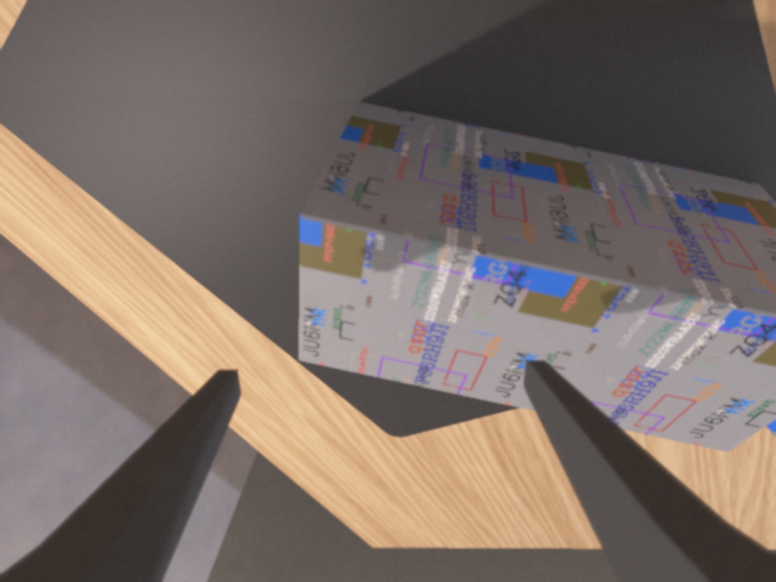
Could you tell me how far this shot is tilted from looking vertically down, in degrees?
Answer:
44
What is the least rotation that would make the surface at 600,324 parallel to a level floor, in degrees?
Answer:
0
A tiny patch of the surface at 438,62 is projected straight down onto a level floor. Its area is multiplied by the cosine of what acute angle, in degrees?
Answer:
0
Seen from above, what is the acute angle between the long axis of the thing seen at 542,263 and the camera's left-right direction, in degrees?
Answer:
8
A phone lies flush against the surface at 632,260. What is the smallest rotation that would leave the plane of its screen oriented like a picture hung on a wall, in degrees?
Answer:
0
